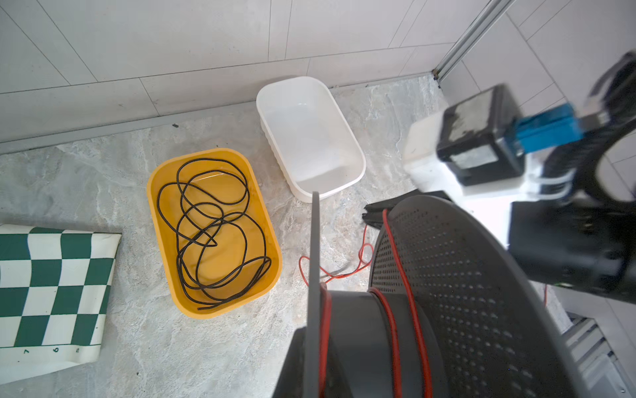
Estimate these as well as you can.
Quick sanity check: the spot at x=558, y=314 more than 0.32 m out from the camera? yes
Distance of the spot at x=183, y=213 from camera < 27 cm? no
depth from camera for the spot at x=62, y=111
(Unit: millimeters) about 387 mm
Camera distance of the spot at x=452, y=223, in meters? about 0.100 m
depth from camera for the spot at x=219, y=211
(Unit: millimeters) about 418 mm
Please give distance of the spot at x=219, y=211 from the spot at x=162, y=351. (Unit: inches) about 8.8 in
